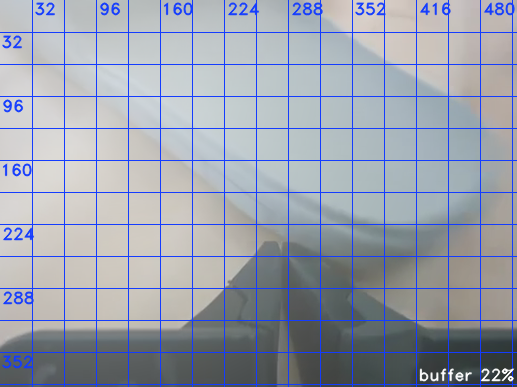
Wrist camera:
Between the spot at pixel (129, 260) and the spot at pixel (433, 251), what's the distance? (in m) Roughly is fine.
0.10 meters.
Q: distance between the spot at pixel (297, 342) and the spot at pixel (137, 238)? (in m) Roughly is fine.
0.06 meters.
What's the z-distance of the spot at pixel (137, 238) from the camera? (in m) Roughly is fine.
0.11 meters.
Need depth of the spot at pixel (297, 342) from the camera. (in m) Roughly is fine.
0.09 meters.
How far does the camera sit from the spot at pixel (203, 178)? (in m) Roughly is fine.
0.13 meters.
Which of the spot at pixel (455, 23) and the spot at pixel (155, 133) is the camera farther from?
The spot at pixel (455, 23).
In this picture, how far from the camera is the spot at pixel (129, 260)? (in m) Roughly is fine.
0.11 meters.
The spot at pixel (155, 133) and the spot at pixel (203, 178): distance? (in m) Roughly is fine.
0.03 meters.
